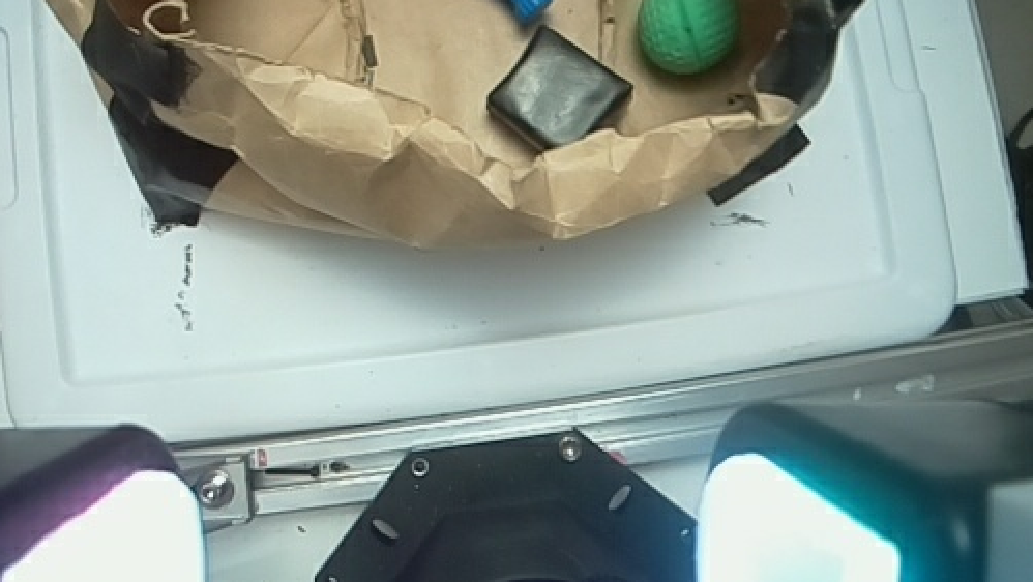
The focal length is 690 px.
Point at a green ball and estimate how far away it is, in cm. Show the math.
Location: (690, 9)
Endpoints: (638, 22), (738, 22)
Apparent size = 738 - 638 = 100 px
Real size ≈ 3.9 cm
Distance = focal length · real size / apparent size = 690 · 3.9 / 100 = 26.9 cm
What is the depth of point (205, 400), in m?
0.28
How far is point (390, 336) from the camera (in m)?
0.28
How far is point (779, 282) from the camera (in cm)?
28.4
